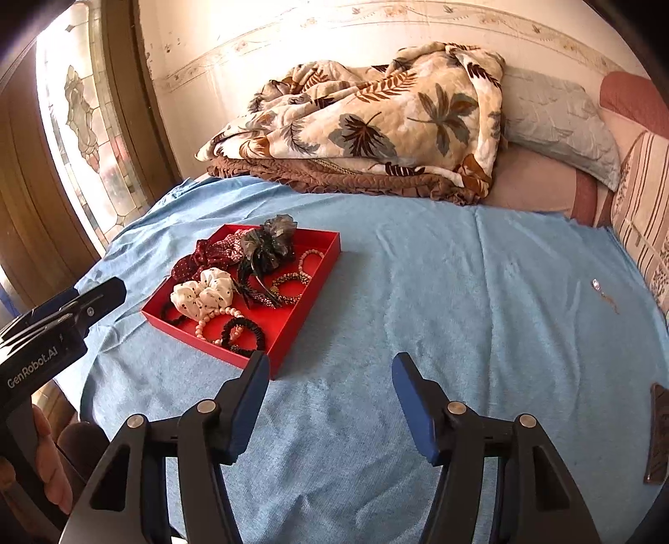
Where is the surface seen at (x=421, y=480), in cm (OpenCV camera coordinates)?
(7.7, 16.2, 16.3)

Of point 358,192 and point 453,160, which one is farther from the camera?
point 358,192

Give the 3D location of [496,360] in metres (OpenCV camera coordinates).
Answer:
(0.185, 0.079, 0.236)

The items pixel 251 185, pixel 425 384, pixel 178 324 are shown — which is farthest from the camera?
pixel 251 185

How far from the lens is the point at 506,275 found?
320 mm

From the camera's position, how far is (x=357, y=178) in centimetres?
53.7

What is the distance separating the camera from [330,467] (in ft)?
0.602

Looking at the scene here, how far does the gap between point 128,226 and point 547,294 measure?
1.045m

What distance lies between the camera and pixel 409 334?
0.282 m

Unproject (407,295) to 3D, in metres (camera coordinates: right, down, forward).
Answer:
(0.100, 0.008, 0.325)

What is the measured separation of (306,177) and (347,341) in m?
0.462

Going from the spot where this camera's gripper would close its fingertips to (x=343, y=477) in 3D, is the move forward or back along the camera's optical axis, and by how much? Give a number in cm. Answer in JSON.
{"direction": "forward", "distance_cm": 4.6}

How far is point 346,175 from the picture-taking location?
543 mm

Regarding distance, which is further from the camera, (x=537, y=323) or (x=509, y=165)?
(x=509, y=165)

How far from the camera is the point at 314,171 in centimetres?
56.3

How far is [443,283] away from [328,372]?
0.646 ft

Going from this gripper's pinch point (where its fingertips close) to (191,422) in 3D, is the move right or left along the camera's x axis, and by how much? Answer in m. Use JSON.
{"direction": "left", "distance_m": 0.044}

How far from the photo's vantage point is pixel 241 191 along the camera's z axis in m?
0.620

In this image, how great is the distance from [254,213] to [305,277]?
0.278 m

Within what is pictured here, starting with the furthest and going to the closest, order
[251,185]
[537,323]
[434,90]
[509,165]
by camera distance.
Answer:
[251,185], [509,165], [434,90], [537,323]

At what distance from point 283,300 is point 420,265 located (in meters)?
0.202

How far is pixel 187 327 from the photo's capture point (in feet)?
1.043

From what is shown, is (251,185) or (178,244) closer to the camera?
(178,244)

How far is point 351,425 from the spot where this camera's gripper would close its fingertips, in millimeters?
123

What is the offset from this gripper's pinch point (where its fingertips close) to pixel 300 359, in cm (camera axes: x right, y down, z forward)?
(-3.4, 4.1, 14.5)

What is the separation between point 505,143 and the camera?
1.187ft

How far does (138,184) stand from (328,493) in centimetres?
132.7
